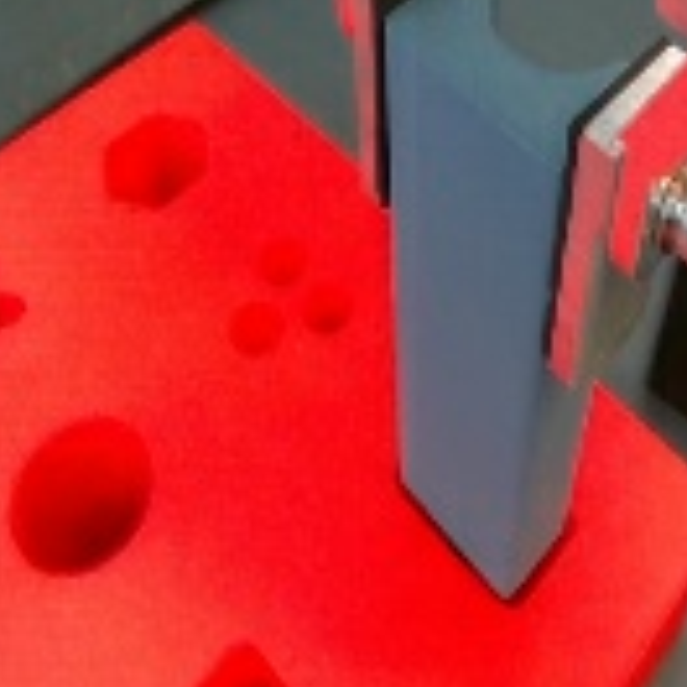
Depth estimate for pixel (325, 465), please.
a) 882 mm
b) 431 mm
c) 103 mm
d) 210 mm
d
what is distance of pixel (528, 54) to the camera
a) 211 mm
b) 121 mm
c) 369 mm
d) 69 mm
c
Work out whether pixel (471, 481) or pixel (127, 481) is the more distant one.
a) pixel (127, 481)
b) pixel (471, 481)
a
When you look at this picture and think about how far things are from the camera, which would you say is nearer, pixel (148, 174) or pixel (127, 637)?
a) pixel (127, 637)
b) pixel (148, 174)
a
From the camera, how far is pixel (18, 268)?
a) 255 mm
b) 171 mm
a
